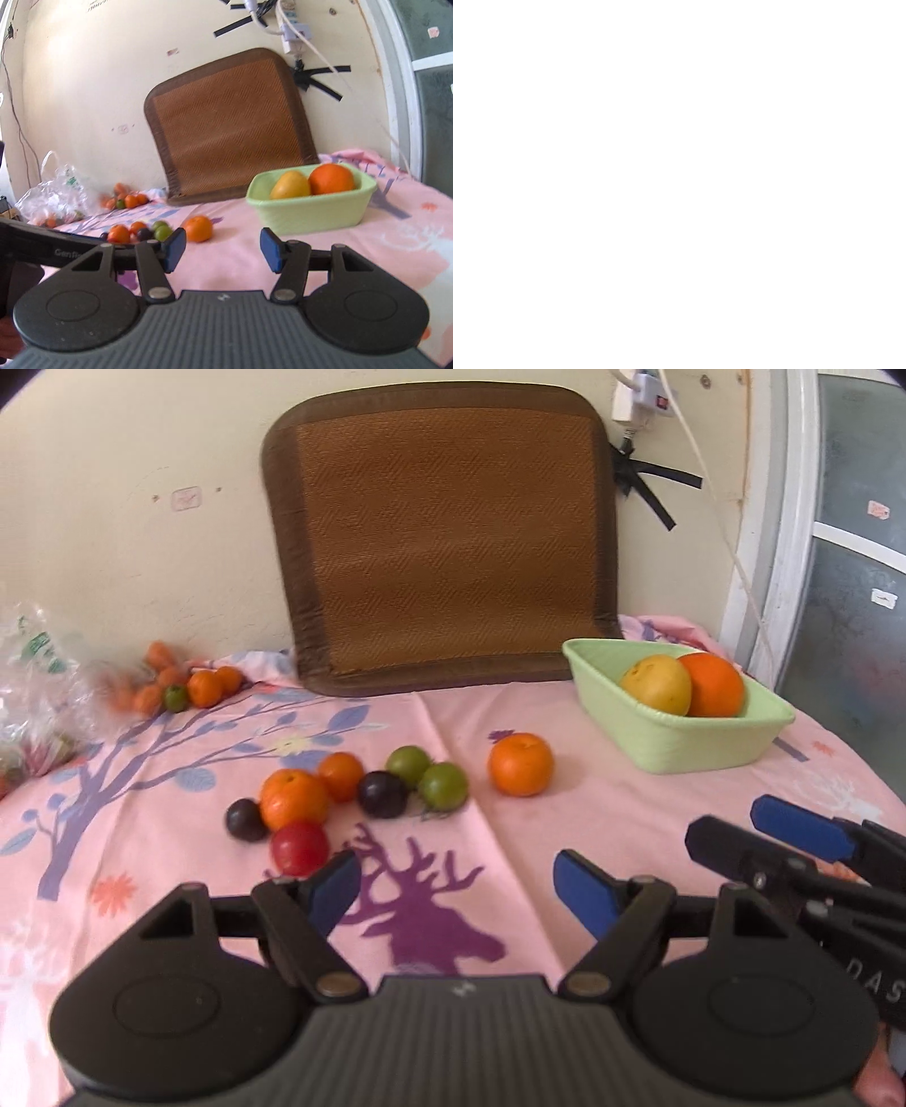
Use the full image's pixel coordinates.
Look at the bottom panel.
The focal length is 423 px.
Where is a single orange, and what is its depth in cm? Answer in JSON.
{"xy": [520, 763], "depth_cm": 24.5}
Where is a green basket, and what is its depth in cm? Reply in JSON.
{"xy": [680, 746], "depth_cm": 25.6}
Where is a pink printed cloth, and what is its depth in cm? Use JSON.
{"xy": [566, 823], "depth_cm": 23.8}
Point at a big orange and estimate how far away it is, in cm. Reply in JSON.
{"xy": [712, 684], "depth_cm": 30.7}
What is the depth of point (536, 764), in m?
0.246
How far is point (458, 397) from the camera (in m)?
0.314
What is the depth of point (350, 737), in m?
0.312
